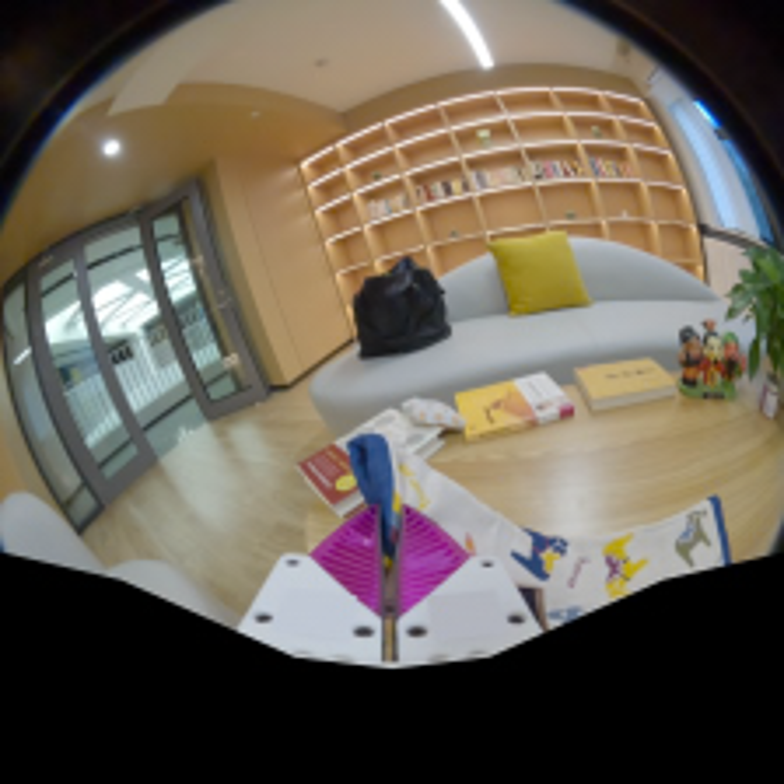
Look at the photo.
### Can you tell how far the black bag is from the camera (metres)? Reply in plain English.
Roughly 1.085 m from the viewpoint.

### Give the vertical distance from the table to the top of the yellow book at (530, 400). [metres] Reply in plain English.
It reaches 0.015 m.

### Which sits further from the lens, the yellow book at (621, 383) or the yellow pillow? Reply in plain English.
The yellow pillow is further.

